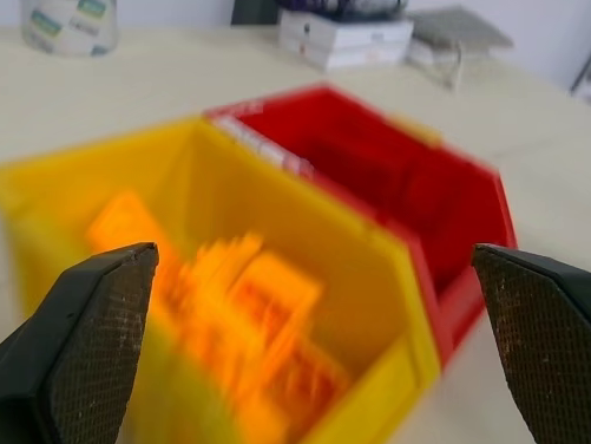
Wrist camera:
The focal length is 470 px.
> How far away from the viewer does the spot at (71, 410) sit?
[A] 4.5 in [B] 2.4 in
B
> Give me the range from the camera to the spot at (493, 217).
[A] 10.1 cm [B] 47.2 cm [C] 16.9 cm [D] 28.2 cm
D
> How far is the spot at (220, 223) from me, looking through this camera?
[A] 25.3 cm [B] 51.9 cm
A
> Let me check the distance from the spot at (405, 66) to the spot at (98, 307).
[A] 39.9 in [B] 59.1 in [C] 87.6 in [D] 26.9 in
D
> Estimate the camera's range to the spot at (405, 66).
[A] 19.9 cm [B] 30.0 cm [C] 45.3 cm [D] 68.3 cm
D
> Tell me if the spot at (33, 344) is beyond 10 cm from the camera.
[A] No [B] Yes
A
